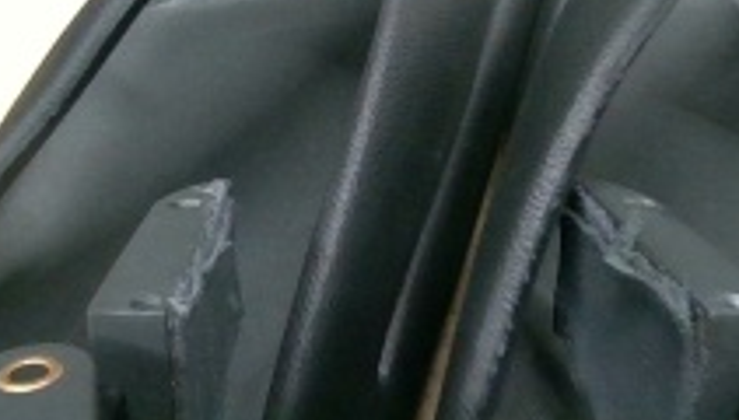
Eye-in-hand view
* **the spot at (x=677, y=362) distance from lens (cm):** 7.4
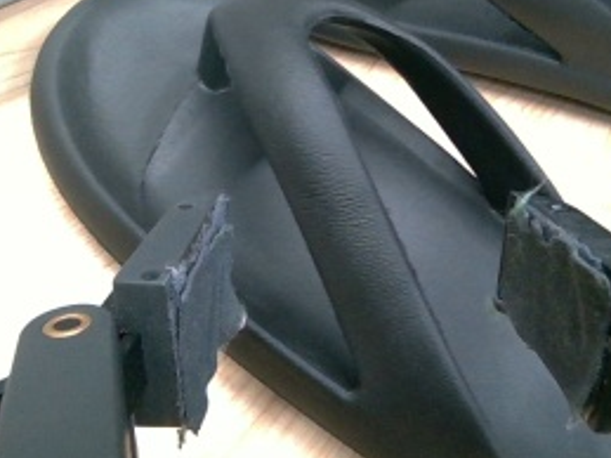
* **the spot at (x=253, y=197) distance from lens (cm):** 17.1
